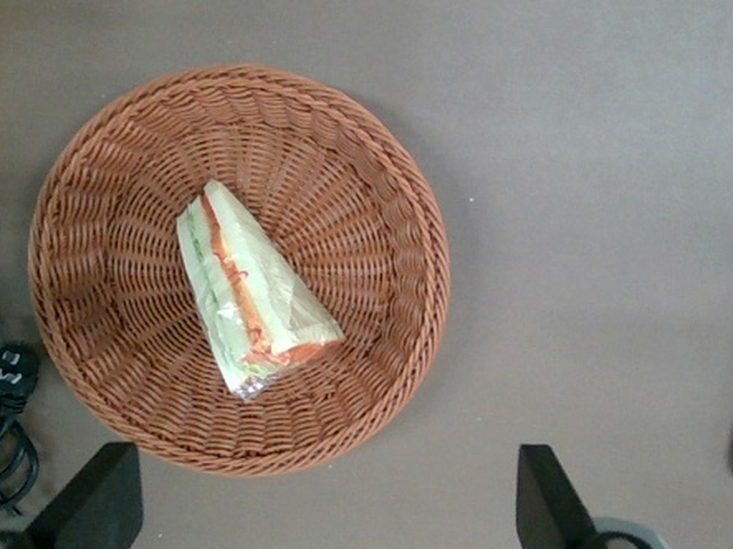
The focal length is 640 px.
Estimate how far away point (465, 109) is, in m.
0.477
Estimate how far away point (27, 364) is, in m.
0.492
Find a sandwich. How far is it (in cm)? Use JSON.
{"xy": [249, 295], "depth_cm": 39.9}
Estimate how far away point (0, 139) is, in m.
0.476
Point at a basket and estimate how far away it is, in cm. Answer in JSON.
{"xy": [98, 174], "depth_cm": 44.8}
